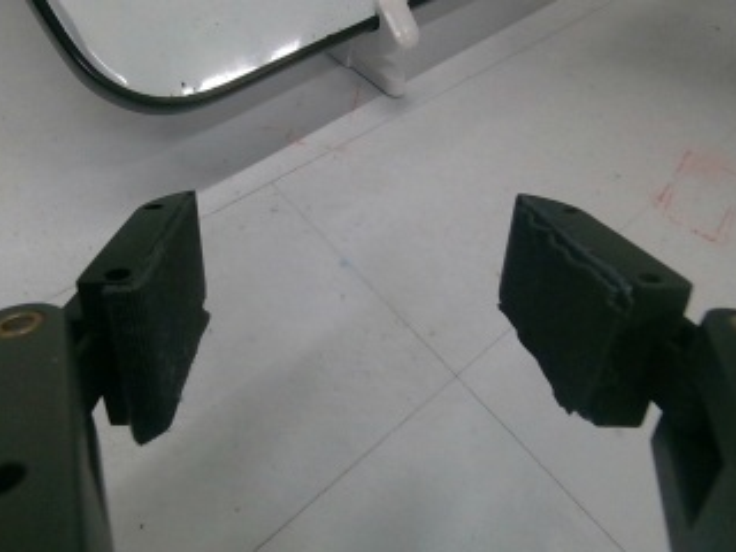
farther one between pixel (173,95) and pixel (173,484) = pixel (173,95)
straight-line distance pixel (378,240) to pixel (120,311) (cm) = 10.9
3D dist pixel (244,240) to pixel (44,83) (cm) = 11.5
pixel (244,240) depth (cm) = 16.4
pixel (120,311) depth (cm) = 7.3
